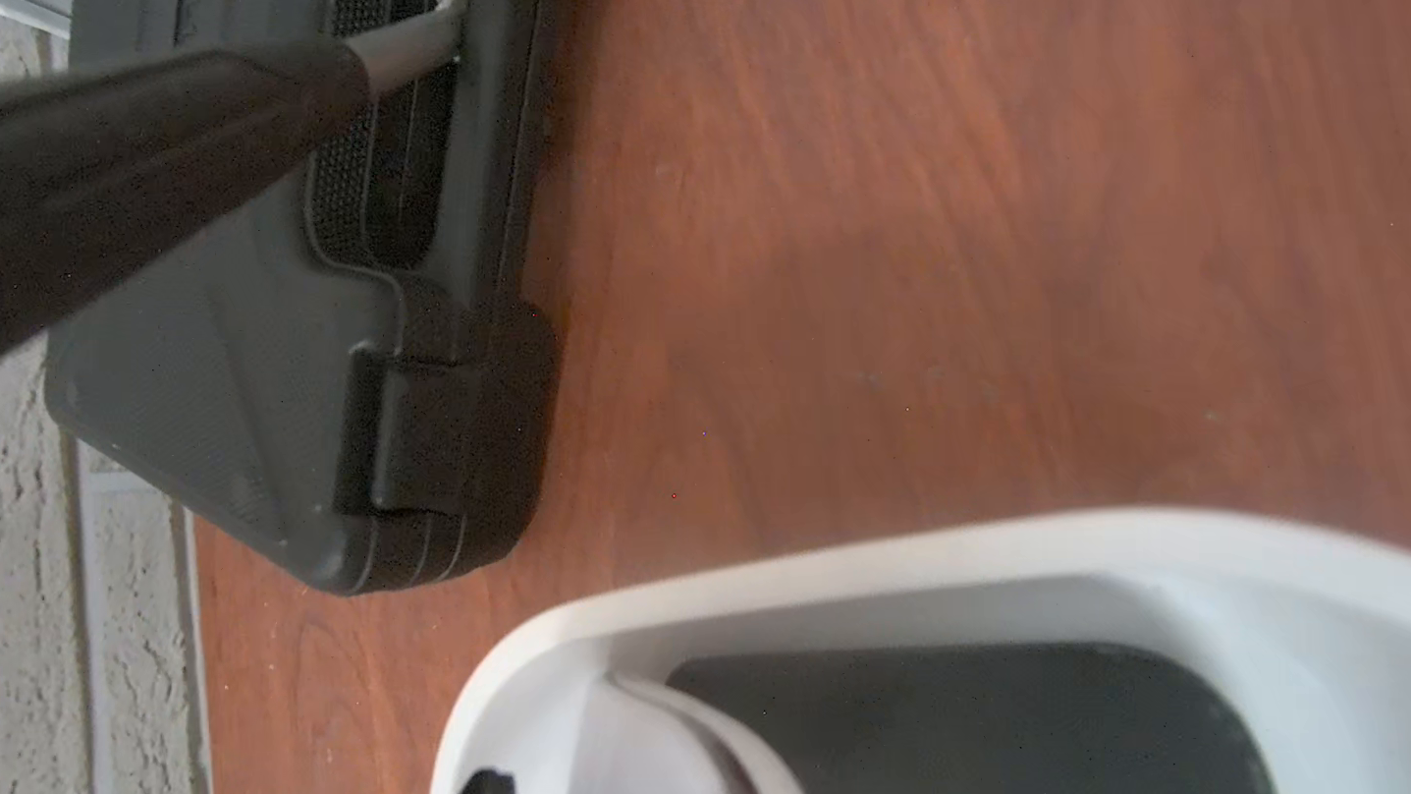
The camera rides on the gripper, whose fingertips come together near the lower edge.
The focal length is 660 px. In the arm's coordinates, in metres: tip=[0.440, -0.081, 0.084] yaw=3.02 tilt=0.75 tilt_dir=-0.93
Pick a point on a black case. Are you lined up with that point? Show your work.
Black case: pixel (314, 372)
Where the gripper would land, going straight down: (812, 654)
Error right in the picture ≈ -0.092 m
Error up in the picture ≈ 0.061 m
Picture right, in the arm's axes = (cos(yaw), sin(yaw)) = (cos(3.02), sin(3.02)) = (-0.993, 0.121)
Picture up, in the arm's axes = (-sin(yaw), cos(yaw)) = (-0.121, -0.993)
Move = error right * picture right + error up * picture up = -0.092 * (-0.993, 0.121) + 0.061 * (-0.121, -0.993) = (0.084, -0.072) m
New position = tip + move = (0.440, -0.081) + (0.084, -0.072) = (0.524, -0.153) m
Distance to move = sqrt(0.084^2 + (-0.072)^2) = 0.111 m
Lined up (within 0.02 m)? 0.111 >= 0.02, so no
